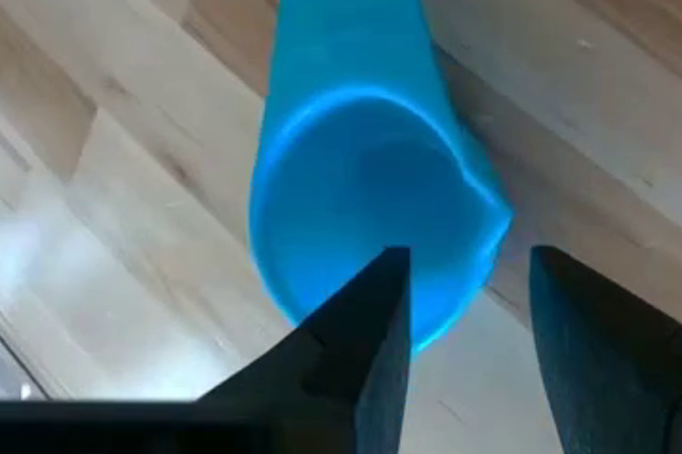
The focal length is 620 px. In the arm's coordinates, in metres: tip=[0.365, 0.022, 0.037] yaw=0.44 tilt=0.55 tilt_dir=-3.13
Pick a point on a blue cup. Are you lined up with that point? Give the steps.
Blue cup: pixel (372, 176)
Going straight down, the gripper lands at: (555, 226)
Gap right in the picture ≈ -0.033 m
Gap up in the picture ≈ 0.014 m
Picture right, in the arm's axes = (cos(yaw), sin(yaw)) = (cos(0.44), sin(0.44)) = (0.905, 0.426)
Picture up, in the arm's axes = (-sin(yaw), cos(yaw)) = (-0.426, 0.905)
Move = gap right × picture right + gap up × picture up = -0.033 × (0.905, 0.426) + 0.014 × (-0.426, 0.905) = (-0.036, -0.001) m
Goal = tip + move = (0.365, 0.022) + (-0.036, -0.001) = (0.329, 0.021) m
Distance to move = √((-0.036)² + (-0.001)²) = 0.036 m
Lined up (within 0.02 m)? 0.036 ≥ 0.02, so no
